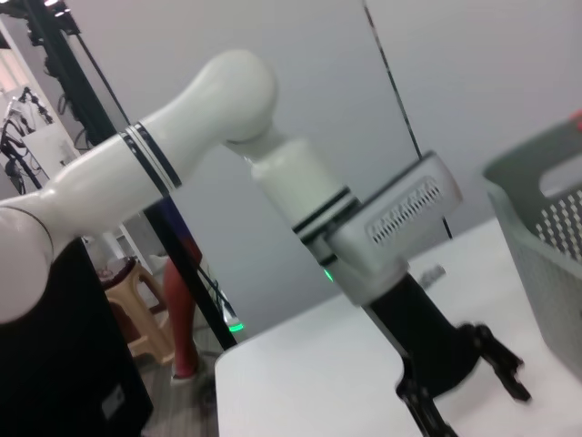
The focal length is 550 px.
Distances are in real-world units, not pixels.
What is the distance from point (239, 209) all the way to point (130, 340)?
1.890 m

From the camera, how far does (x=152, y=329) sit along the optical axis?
2.466 m

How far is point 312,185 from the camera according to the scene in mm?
456

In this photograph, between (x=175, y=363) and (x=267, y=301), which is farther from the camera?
(x=175, y=363)

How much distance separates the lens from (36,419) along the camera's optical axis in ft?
2.474

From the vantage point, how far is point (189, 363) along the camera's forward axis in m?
2.314

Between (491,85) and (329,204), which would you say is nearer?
(329,204)

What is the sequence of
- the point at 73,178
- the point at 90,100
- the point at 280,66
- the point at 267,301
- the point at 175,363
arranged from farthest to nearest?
the point at 175,363, the point at 90,100, the point at 267,301, the point at 280,66, the point at 73,178

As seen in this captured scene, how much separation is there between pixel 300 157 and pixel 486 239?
42.5 centimetres

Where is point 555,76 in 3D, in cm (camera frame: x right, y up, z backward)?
(39.6, 22.4, -85.4)

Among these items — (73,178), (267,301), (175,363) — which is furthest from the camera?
(175,363)

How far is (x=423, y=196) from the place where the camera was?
1.421 ft

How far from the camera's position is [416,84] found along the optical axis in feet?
2.788

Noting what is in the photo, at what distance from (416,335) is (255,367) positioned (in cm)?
34.2

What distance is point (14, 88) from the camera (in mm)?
3969

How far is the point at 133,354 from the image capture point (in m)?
2.477

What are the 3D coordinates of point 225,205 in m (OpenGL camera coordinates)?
(-0.113, 0.026, -0.866)

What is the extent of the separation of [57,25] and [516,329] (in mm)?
1110

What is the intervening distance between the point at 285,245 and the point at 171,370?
1750 millimetres

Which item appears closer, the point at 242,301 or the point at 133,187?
the point at 133,187

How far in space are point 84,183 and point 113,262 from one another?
92.16 inches

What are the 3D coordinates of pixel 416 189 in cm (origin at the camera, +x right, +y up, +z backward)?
(9.4, 2.5, -43.3)

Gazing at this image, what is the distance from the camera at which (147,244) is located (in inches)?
145.81
